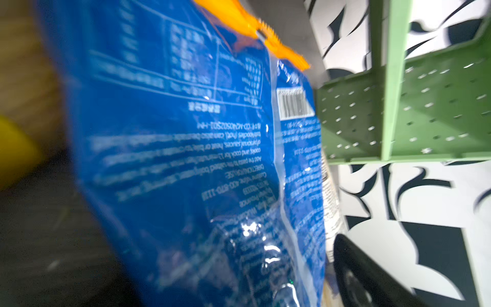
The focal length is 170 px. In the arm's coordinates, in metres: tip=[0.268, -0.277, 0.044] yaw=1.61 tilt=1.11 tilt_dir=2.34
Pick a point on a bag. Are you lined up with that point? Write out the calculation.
Bag: at (152, 87)
Spot straight below the gripper: (250, 246)
Gap right in the image ~ -0.058 m
Gap up in the image ~ 0.061 m
Image right, in the arm's axes = (cos(yaw), sin(yaw)) = (cos(1.61), sin(1.61)) = (-0.039, 0.999)
Image up, in the arm's axes = (-sin(yaw), cos(yaw)) = (-0.999, -0.039)
Move = gap right * image right + gap up * image up = -0.058 * (-0.039, 0.999) + 0.061 * (-0.999, -0.039) = (-0.059, -0.060) m
Goal = tip + move = (0.268, -0.277) + (-0.059, -0.060) = (0.209, -0.337) m
Distance to move = sqrt((-0.059)**2 + (-0.060)**2) = 0.084 m
Lined up (within 0.02 m)? 0.084 >= 0.02, so no
